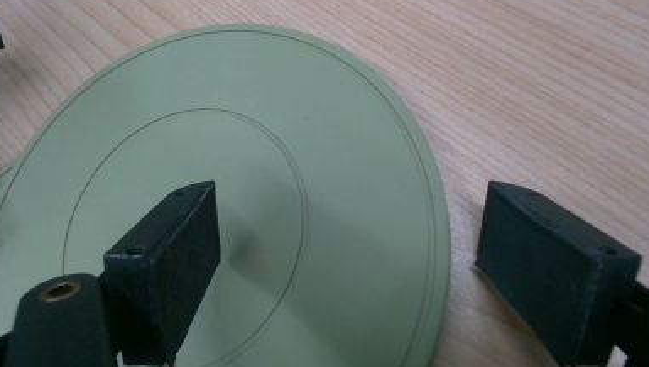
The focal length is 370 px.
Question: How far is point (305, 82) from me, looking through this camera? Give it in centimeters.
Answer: around 12 centimeters

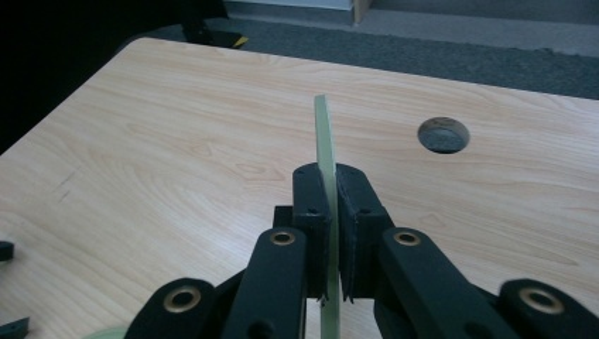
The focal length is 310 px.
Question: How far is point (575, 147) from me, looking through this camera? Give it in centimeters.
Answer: around 28 centimeters

